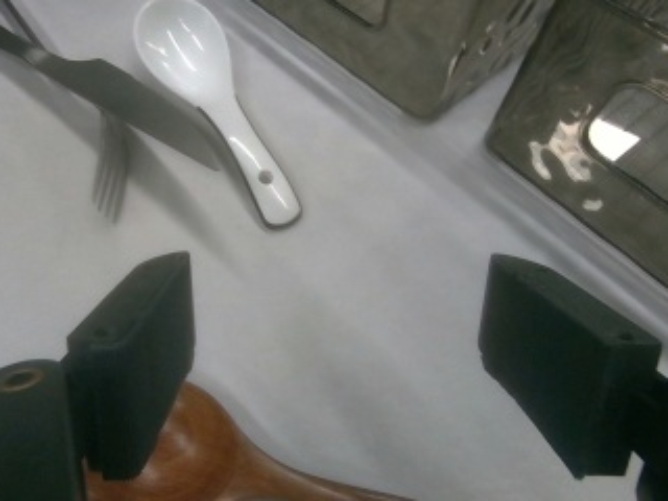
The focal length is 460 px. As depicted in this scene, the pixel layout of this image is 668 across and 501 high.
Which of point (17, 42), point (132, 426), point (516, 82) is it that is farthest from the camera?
point (17, 42)

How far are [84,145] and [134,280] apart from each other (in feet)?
0.486

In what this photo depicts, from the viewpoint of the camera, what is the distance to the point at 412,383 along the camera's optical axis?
0.160 metres

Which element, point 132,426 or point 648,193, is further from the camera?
point 648,193

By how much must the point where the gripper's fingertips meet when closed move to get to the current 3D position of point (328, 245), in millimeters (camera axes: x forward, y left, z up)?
(71, 2, 9)

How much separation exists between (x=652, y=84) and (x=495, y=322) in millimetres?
103

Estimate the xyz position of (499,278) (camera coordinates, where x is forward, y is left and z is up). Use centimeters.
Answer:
(9.5, -3.3, -0.6)

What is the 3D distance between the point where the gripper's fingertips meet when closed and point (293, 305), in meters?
0.061

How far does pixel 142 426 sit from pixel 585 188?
17.9cm

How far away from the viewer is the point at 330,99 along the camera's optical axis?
22.3 centimetres

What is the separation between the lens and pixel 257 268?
176 mm

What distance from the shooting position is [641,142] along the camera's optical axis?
0.518ft

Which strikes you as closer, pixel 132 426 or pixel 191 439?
pixel 132 426

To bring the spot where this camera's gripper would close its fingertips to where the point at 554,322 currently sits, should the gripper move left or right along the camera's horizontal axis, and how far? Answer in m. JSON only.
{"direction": "right", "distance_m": 0.038}

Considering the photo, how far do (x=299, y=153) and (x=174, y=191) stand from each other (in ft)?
0.190

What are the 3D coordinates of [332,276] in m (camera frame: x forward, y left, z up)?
(0.177, 0.001, -0.010)

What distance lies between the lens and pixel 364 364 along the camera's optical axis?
6.37 inches

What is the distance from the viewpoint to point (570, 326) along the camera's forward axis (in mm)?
76

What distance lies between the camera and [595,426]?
0.072 meters

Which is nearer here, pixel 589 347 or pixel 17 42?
pixel 589 347

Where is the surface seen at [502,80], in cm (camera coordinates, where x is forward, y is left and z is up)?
(23.6, -8.4, 8.6)

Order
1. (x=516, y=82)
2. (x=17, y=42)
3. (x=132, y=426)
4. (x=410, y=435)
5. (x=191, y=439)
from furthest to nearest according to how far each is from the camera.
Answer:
1. (x=17, y=42)
2. (x=516, y=82)
3. (x=410, y=435)
4. (x=191, y=439)
5. (x=132, y=426)

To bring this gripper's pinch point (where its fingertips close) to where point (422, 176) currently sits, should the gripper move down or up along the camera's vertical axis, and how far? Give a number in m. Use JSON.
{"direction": "up", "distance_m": 0.039}

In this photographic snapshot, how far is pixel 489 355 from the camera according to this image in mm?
99

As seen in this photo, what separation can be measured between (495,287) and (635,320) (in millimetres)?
116

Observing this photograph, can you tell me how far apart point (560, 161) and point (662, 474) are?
0.144 m

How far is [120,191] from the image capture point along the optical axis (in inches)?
7.40
